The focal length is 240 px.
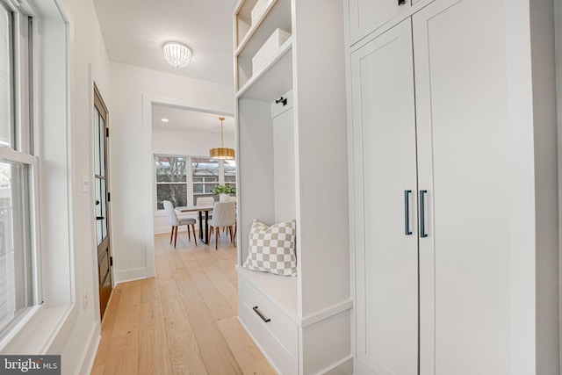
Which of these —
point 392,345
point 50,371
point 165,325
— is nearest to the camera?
point 50,371

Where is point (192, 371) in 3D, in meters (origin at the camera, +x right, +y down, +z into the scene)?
(-0.53, 1.11, 1.42)

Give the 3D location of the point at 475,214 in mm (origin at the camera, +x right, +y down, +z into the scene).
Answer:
(743, 104, 905)

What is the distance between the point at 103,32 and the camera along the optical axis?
2.30m

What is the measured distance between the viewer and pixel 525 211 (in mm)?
763

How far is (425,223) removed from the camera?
105 cm

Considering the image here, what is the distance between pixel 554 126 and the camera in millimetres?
808

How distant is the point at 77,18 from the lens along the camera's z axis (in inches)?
58.3

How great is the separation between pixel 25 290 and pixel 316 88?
66.8 inches

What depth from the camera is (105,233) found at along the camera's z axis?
249 cm

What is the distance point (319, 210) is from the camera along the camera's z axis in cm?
129

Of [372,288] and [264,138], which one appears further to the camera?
[264,138]

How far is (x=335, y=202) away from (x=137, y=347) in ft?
5.52

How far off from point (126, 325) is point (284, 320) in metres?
1.42

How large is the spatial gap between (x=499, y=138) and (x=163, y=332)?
7.59 feet

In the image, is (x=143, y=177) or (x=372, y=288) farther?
(x=143, y=177)

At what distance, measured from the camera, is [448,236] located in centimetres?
98

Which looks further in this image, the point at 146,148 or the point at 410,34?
the point at 146,148

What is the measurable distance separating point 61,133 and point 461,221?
1.91 m

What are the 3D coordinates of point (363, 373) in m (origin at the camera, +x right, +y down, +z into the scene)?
(0.46, 1.05, 1.33)

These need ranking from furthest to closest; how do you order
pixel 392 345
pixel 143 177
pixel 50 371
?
1. pixel 143 177
2. pixel 392 345
3. pixel 50 371

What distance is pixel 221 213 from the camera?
4.30 meters

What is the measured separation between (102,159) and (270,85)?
193cm
